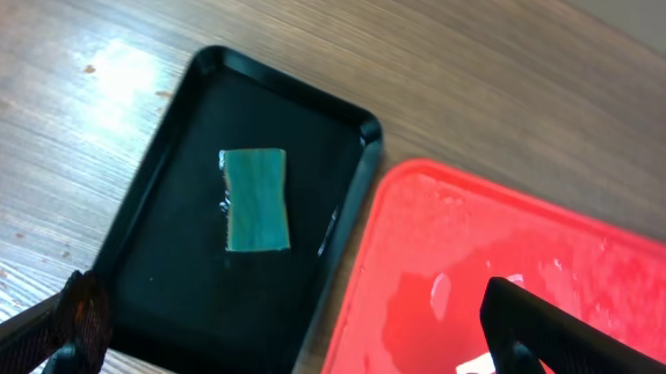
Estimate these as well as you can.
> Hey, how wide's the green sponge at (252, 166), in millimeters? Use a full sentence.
The estimated width of the green sponge at (252, 166) is 47 mm.
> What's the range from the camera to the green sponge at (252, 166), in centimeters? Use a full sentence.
The depth of the green sponge at (252, 166) is 33.8 cm.
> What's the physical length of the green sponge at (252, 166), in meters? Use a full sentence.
From one end to the other, the green sponge at (252, 166) is roughly 0.090 m.
